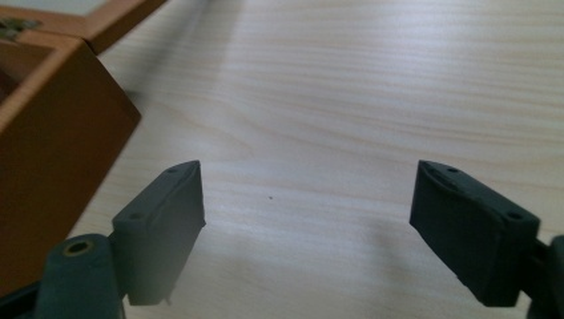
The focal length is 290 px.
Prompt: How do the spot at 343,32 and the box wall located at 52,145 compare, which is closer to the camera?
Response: the box wall located at 52,145

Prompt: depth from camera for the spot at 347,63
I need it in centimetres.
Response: 17.1 cm

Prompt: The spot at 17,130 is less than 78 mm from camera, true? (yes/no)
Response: no

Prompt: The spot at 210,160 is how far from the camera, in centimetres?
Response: 14.5 cm

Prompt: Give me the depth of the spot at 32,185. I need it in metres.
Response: 0.112 m

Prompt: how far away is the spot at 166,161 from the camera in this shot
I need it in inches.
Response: 5.7 in

